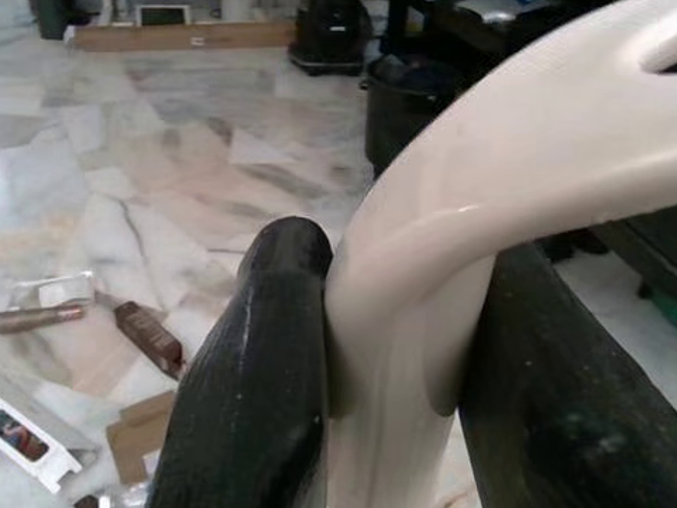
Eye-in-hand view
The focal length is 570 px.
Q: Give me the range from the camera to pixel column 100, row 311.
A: 1115 millimeters
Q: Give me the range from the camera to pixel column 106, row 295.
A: 1150 millimeters
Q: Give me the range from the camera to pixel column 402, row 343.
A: 69 millimeters
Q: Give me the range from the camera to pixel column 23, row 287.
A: 1139 millimeters
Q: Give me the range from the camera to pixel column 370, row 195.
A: 72 millimeters
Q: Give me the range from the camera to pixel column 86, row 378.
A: 990 millimeters
